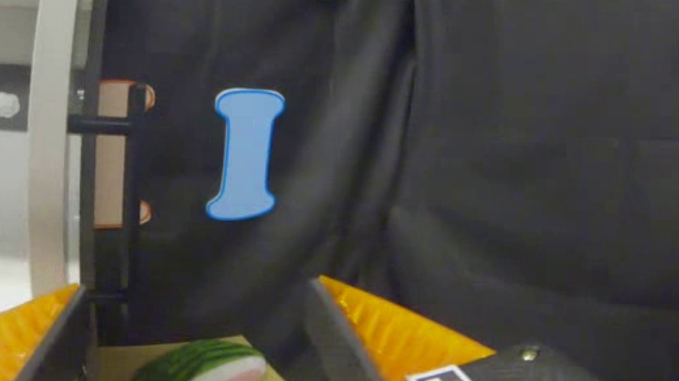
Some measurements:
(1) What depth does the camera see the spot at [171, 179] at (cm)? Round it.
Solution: About 71 cm.
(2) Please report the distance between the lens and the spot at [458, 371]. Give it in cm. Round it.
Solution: About 9 cm from the camera.
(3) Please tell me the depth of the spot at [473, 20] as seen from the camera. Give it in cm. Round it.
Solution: Depth: 86 cm.
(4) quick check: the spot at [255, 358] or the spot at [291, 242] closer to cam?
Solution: I'd say the spot at [255, 358].
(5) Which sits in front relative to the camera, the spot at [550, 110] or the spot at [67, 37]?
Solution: The spot at [67, 37] is closer.
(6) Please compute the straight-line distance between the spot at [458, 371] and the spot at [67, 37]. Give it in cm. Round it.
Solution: Just about 18 cm.
